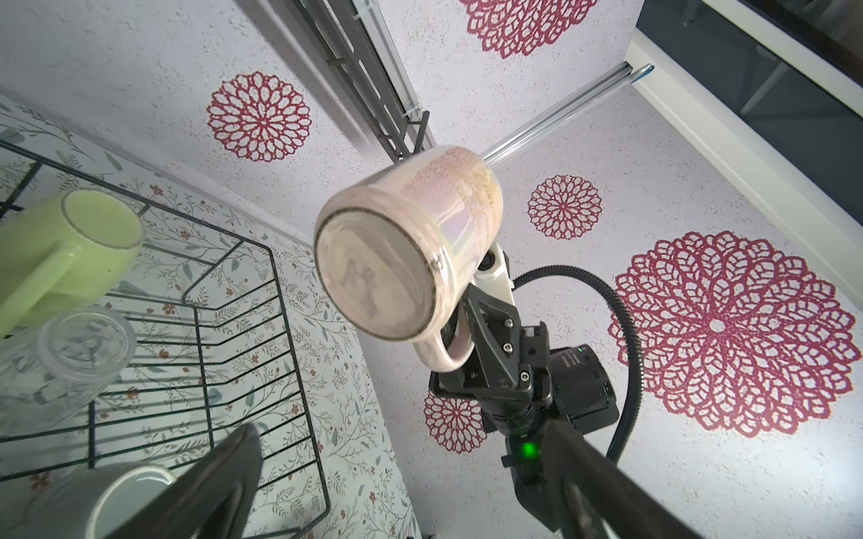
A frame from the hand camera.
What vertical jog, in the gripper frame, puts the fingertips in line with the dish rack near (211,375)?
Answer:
21.1cm down
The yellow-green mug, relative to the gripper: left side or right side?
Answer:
left
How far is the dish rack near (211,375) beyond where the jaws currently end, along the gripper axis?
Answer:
around 23.3cm
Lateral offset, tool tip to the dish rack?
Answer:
26.2cm left
